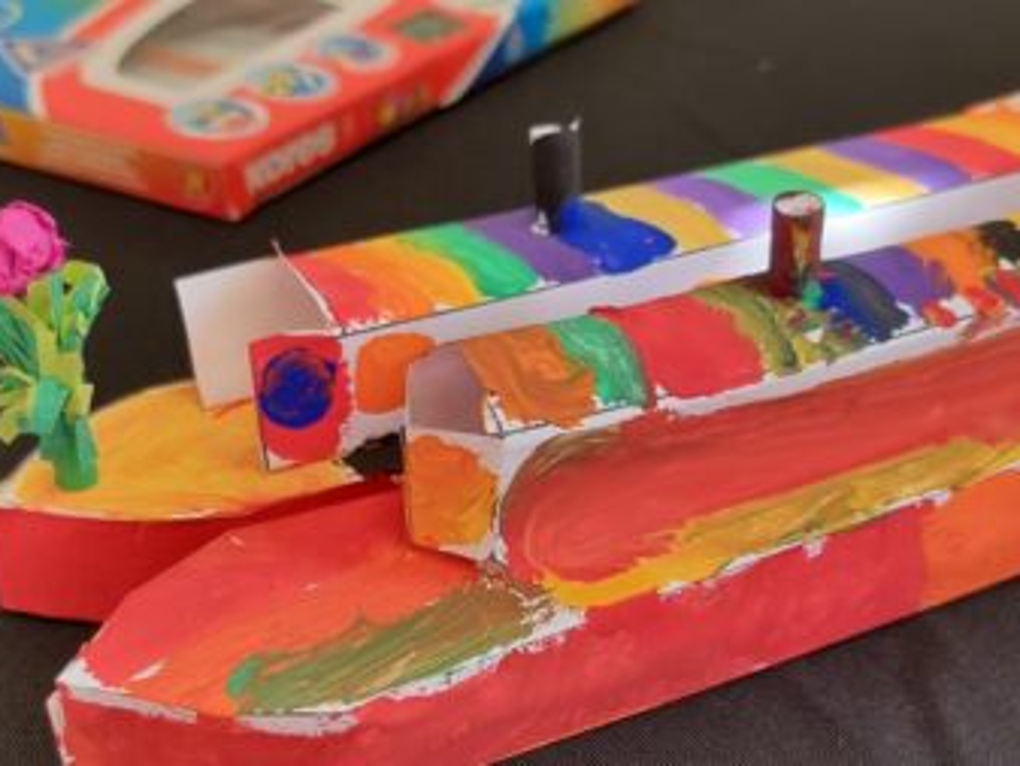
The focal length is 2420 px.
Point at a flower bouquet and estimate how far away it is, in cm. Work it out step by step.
Position in the image: (37, 337)
Endpoints: (16, 204), (65, 488)
Apparent size = √((65 - 16)² + (488 - 204)²) = 288 px
True size ≈ 6.0 cm
Depth = focal length · true size / apparent size = 2420 · 6.0 / 288 = 50.4 cm
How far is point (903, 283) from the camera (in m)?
0.50
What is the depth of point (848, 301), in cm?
49.4
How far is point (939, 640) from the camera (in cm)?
51.4
